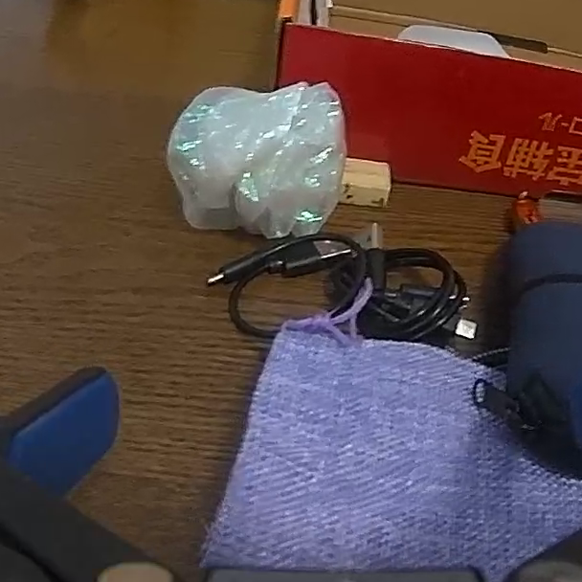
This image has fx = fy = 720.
The breadth of the iridescent plastic bag is about 7 centimetres.
The distance between the camera and the lilac knitted cloth comes out to 17 centimetres.
Measured from the camera, the closer of the iridescent plastic bag and the small beige block is the iridescent plastic bag.
